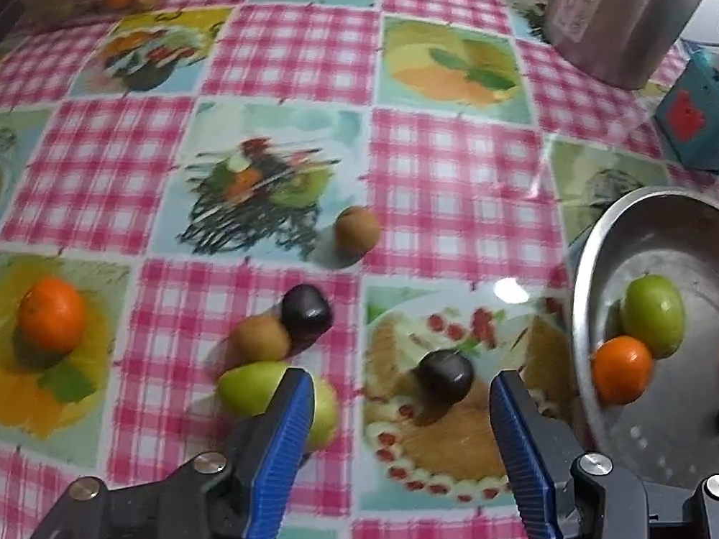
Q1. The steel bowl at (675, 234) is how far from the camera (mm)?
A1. Approximately 265 mm.

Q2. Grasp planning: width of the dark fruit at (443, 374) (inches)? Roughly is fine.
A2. I'd estimate 1 in.

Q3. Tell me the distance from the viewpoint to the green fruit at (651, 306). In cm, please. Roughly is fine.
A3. 21 cm, roughly.

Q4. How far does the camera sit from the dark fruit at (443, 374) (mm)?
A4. The depth is 194 mm.

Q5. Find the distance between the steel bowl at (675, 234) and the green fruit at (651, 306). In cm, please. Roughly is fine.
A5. I get 9 cm.

